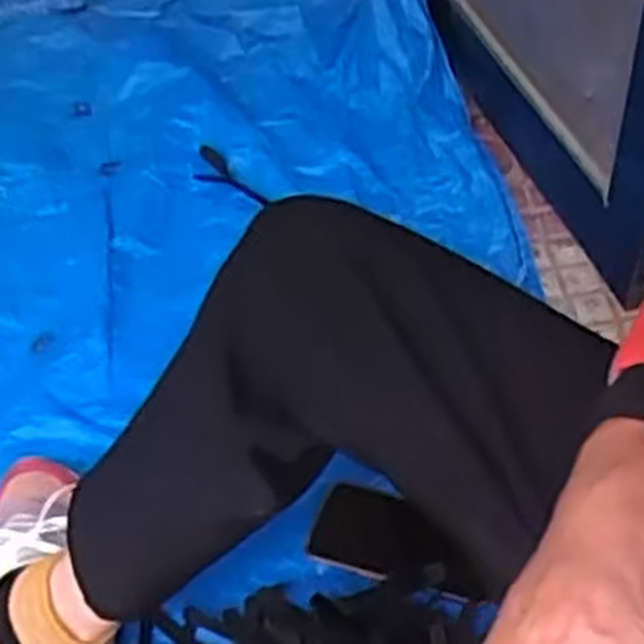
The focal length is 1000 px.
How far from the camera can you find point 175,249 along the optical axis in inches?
42.43

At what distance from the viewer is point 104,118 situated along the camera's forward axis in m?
1.215

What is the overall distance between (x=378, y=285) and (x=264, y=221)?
0.075m

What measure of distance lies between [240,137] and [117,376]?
0.333 m

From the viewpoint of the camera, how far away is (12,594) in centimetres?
73.4

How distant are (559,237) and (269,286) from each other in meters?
0.594

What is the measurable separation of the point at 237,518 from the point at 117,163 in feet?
2.124

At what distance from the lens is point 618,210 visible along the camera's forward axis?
0.855 metres

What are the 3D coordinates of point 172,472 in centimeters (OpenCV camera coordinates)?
(-8.0, 8.5, 57.5)

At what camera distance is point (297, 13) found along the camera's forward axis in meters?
1.282

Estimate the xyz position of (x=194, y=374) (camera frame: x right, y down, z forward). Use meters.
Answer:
(-0.068, 0.030, 0.577)

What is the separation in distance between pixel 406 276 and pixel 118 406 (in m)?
0.490

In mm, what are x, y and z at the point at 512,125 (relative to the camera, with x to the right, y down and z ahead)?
(201, -206, 1045)

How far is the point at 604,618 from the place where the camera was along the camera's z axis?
0.253 meters

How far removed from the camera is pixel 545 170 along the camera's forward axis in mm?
988

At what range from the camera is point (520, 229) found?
1071mm

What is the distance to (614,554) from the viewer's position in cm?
26.8
